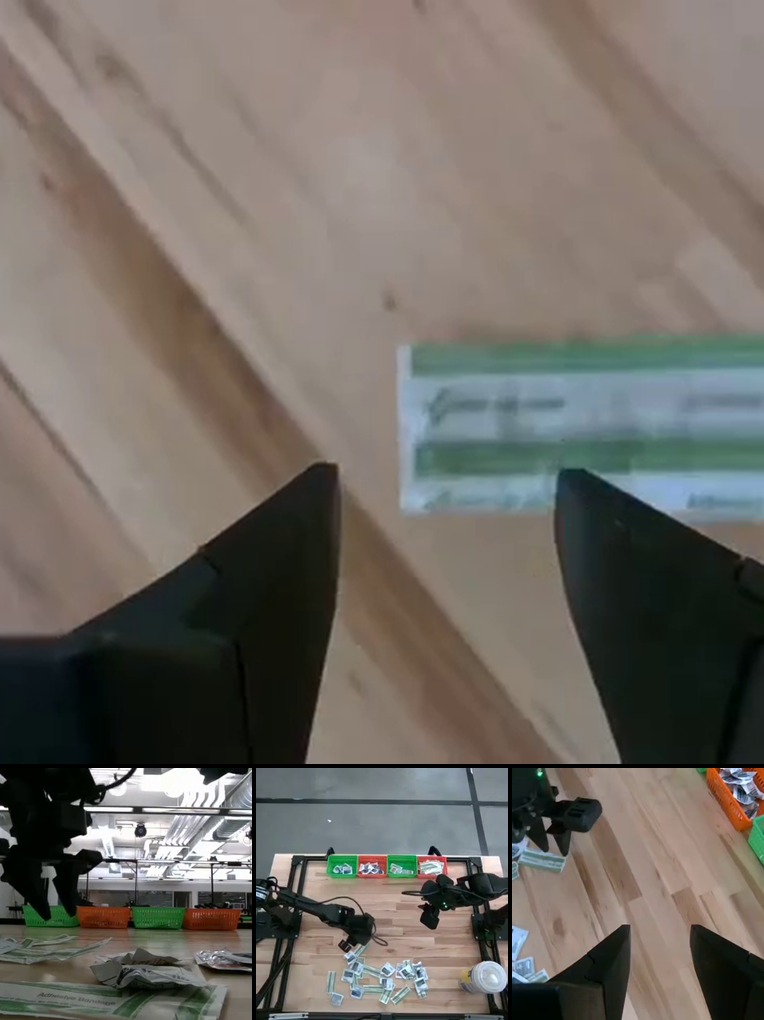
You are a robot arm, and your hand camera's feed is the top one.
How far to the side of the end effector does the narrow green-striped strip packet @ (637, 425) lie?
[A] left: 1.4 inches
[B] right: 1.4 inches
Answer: [B] right: 1.4 inches
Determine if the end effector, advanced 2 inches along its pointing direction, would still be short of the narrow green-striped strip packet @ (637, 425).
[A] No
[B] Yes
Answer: [A] No
